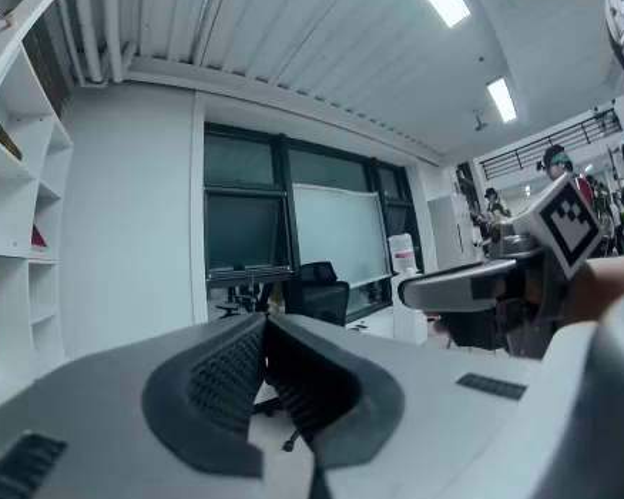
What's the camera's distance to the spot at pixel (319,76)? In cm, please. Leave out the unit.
177.3
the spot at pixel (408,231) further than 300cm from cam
yep
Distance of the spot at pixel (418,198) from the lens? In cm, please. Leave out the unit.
391.4
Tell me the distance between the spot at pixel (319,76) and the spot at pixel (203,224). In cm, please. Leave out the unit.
185.3
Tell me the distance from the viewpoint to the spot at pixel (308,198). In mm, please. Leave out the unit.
2412
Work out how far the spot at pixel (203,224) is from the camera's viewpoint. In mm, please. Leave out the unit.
1380
